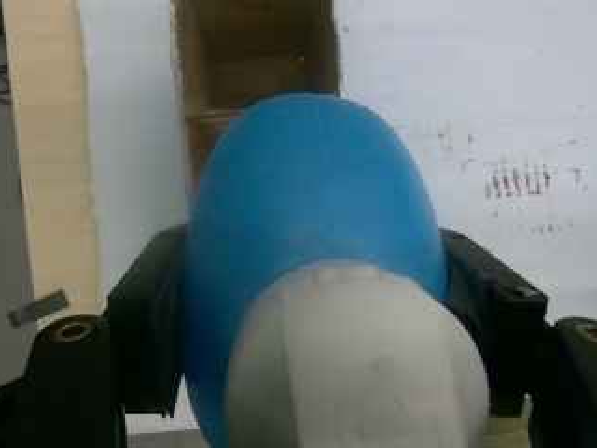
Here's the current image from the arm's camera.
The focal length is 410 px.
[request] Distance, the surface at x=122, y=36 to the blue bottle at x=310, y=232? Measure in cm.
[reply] 43.5 centimetres
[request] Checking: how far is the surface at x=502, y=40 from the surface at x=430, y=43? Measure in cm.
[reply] 7.9 centimetres
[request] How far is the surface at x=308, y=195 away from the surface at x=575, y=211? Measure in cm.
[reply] 48.4 centimetres
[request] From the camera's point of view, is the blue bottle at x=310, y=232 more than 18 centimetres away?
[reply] No
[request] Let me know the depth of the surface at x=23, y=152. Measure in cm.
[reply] 42.0 centimetres
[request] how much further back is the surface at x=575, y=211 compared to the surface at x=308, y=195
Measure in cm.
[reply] 38.2 centimetres
